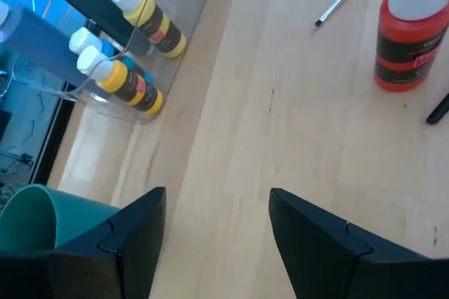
Suppose the frame gets spun around a half turn. Would the bottle near (x=414, y=23) then be to the right or left of the teal cup?
Answer: left
With image x growing to the right, if the target is the bottle near (x=414, y=23) and the gripper is at the teal cup, is the error (target x minus gripper x) positive or negative?
Answer: positive
If each object's y is its pixel distance from the top edge of the image, which is farther from zero, the teal cup or the bottle near (x=414, y=23)?
Answer: the teal cup
